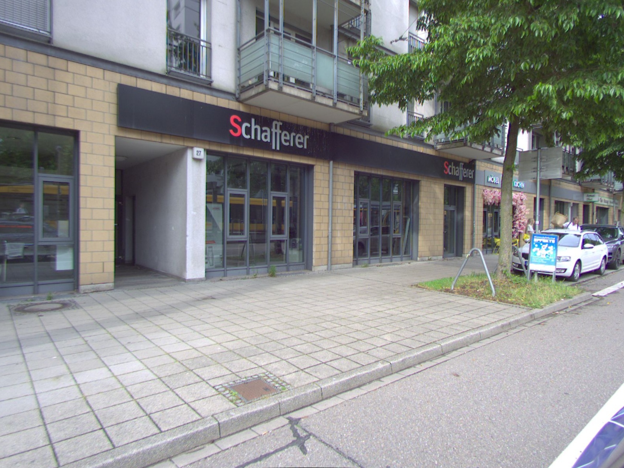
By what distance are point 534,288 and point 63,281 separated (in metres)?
9.45

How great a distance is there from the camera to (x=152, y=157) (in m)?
10.3

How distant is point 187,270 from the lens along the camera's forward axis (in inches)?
346

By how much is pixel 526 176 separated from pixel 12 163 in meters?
13.2

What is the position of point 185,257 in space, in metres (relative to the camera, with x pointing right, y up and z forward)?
(-2.89, -0.51, 8.81)

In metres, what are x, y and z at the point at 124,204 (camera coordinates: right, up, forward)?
(-6.03, 0.92, 12.43)

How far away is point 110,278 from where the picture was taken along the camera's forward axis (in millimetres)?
9109

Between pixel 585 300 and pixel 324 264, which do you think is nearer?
pixel 585 300

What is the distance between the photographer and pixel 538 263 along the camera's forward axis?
9597 millimetres

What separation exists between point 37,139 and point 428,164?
39.5 ft

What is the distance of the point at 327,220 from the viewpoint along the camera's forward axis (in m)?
11.4

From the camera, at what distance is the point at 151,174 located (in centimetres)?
1049

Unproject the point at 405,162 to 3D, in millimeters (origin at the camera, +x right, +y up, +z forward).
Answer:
(3252, 2425, 13547)

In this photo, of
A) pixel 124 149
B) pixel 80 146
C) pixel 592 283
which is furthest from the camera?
pixel 592 283

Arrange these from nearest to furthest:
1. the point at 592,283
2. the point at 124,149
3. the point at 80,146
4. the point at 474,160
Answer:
the point at 80,146 → the point at 124,149 → the point at 592,283 → the point at 474,160

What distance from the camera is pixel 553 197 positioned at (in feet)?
75.9

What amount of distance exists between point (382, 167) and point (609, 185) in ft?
80.5

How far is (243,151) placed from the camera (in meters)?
9.50

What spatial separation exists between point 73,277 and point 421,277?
26.6 feet

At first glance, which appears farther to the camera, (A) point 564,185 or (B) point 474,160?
(A) point 564,185

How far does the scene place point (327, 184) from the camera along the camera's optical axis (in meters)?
11.4

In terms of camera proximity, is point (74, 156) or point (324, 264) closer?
point (74, 156)

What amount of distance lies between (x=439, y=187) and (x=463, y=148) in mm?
1681
